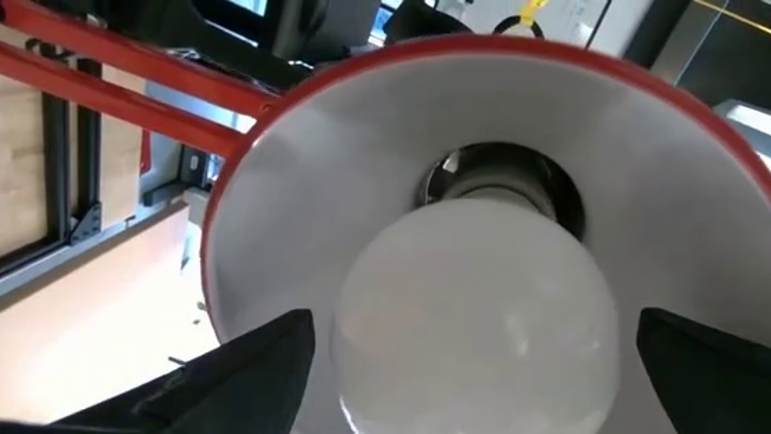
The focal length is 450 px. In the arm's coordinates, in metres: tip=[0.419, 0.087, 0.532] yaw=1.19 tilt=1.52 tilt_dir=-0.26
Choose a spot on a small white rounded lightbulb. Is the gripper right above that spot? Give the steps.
Small white rounded lightbulb: pixel (470, 346)
Spot straight below the gripper: left of the image
Offset right in the image ≈ 0.004 m
Offset up in the image ≈ 0.024 m
Image right, in the arm's axes = (cos(yaw), sin(yaw)) = (cos(1.19), sin(1.19)) = (0.372, 0.928)
Image up, in the arm's axes = (-sin(yaw), cos(yaw)) = (-0.928, 0.372)
Move = offset right × image right + offset up × image up = 0.004 × (0.372, 0.928) + 0.024 × (-0.928, 0.372) = (-0.021, 0.013) m
Goal = tip + move = (0.419, 0.087) + (-0.021, 0.013) = (0.398, 0.100) m
Distance to move = √((-0.021)² + 0.013²) = 0.025 m
Lined up (within 0.02 m)? 0.025 ≥ 0.02, so no
